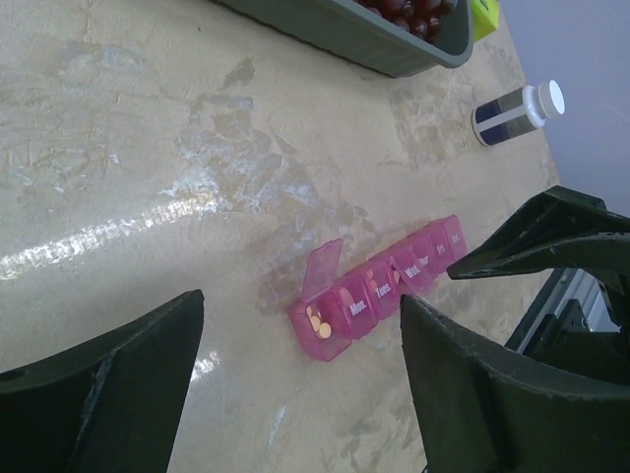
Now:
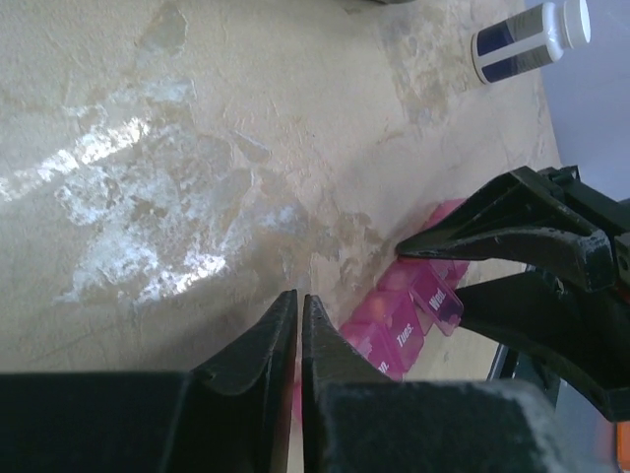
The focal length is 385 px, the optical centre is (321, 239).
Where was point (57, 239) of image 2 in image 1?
[170, 161]
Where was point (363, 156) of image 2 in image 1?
[366, 170]
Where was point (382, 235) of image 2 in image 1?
[377, 227]
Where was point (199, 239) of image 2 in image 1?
[244, 186]
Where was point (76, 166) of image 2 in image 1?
[186, 128]
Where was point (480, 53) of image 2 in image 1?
[478, 122]
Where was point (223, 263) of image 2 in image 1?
[257, 205]
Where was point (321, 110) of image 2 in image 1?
[336, 134]
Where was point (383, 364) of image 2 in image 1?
[361, 302]
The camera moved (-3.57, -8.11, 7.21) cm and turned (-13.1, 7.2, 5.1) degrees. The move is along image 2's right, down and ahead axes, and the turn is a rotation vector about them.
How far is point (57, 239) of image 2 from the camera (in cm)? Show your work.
Same point in image 1: (170, 161)
Lens distortion: small
Without the rotation = (170, 161) rotated by (13.1, -7.2, -5.1) degrees = (85, 73)
Shift in y = 73 − 239 = -166 px
Pixels from centre = 73 − 239 = -166 px
Depth = (focal length × move down − pixels from centre × move ahead) / shift = (385 × (-8.11) − (-166) × 7.21) / (-166) = (-3122.35 − (-1196.86)) / (-166) = -1925.49 / (-166) = 11.6 cm
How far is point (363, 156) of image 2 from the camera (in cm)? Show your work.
Same point in image 1: (366, 170)
Lens distortion: small
Without the rotation = (366, 170) rotated by (13.1, -7.2, -5.1) degrees = (308, 72)
Shift in y = 72 − 156 = -84 px
Pixels from centre = 72 − 239 = -167 px
Depth = (focal length × move down − pixels from centre × move ahead) / shift = (385 × (-8.11) − (-167) × 7.21) / (-84) = (-3122.35 − (-1204.07)) / (-84) = -1918.28 / (-84) = 22.8 cm
